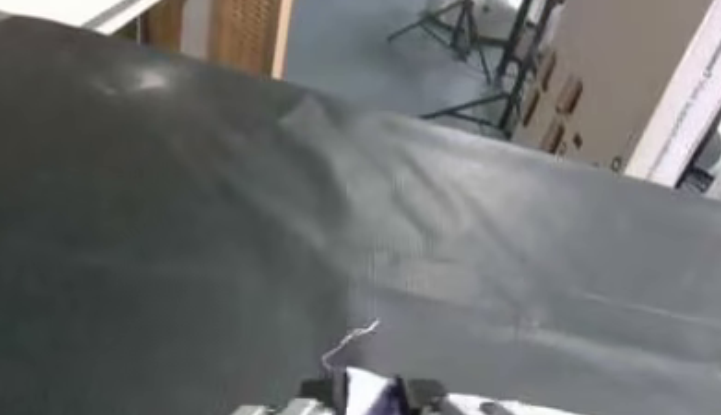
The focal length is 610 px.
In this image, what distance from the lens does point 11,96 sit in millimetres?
340

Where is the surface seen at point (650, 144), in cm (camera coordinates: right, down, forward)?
(54.2, -11.6, 115.2)

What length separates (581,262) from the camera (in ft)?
1.10

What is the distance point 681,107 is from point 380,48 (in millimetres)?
2122

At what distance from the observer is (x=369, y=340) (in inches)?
9.84

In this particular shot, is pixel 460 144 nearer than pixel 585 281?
No

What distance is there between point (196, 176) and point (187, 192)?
1.7 cm

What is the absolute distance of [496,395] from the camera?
0.791 feet

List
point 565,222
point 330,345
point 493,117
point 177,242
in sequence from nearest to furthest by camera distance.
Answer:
point 330,345
point 177,242
point 565,222
point 493,117

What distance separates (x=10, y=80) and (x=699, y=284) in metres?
0.42

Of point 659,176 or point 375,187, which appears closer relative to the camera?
point 375,187

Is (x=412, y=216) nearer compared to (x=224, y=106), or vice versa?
(x=412, y=216)

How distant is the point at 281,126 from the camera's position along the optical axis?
38.3cm

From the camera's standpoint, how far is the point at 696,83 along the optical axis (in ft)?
3.57

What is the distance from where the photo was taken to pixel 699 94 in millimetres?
1099

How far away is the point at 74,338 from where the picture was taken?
216 millimetres

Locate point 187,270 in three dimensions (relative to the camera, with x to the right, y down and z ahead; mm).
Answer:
(-75, 27, 259)

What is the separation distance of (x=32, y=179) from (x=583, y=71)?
1.42 metres

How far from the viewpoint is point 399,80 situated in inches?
109.76

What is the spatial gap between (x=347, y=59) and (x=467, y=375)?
8.885 ft

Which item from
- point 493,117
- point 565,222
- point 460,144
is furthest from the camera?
point 493,117

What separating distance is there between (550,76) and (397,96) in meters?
0.99

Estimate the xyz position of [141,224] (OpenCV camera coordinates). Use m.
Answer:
(-0.101, 0.008, 0.276)
